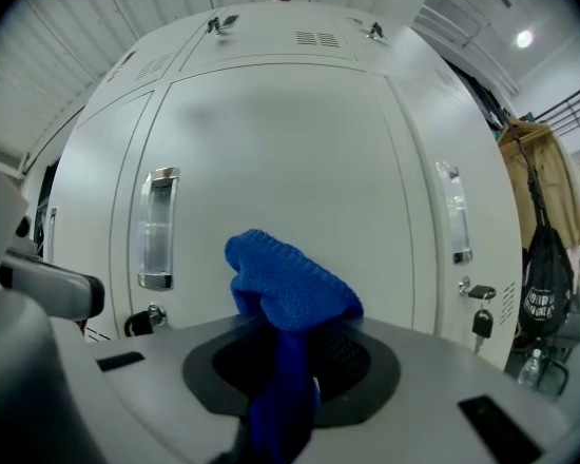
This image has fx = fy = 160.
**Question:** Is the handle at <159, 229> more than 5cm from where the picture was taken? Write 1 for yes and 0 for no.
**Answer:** 1

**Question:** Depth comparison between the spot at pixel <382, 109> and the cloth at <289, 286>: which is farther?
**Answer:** the spot at pixel <382, 109>

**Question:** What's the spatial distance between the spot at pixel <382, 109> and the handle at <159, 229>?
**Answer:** about 25.5cm

